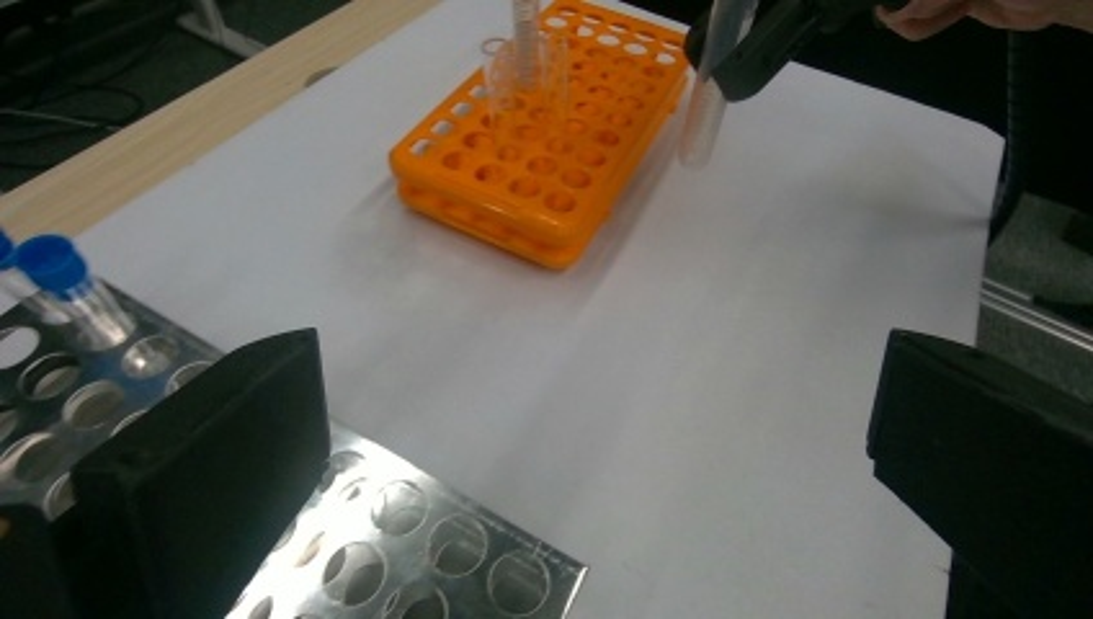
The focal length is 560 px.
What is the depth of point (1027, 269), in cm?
130.8
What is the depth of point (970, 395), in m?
0.067
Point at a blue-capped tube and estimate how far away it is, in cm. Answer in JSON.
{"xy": [50, 264], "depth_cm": 17.7}
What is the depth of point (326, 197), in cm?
37.0
